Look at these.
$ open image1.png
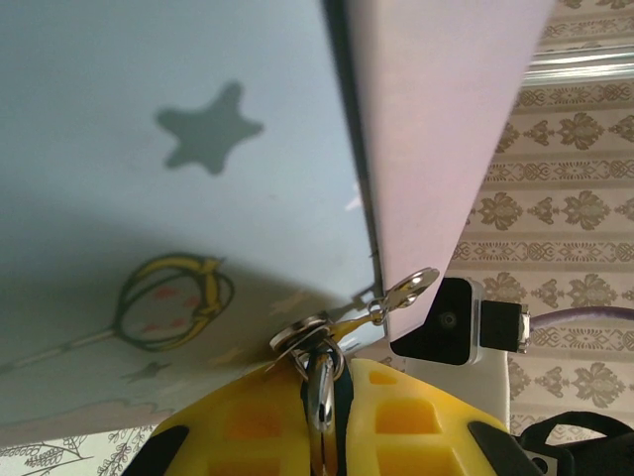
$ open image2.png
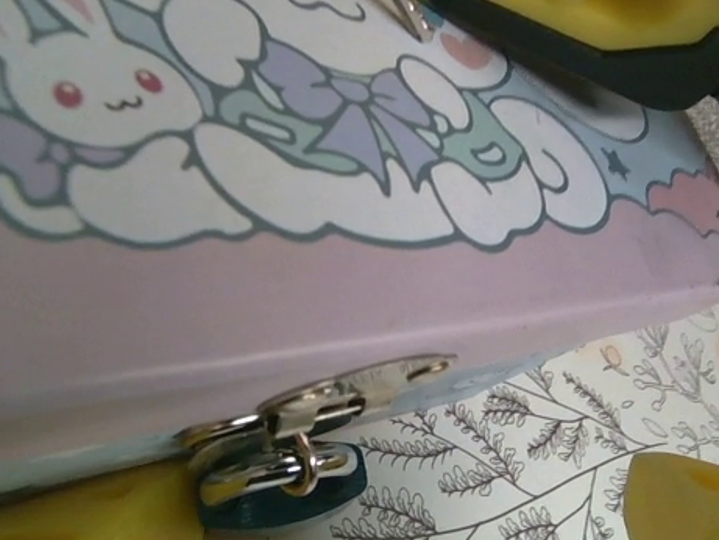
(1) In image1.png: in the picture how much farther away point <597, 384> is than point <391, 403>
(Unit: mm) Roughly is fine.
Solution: 532 mm
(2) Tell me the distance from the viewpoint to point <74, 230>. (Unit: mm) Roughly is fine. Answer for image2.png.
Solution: 45 mm
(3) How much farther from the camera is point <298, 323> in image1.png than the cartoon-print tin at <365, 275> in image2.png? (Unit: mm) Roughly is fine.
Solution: 22 mm
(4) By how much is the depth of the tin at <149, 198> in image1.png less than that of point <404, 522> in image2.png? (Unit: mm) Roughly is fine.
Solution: 91 mm
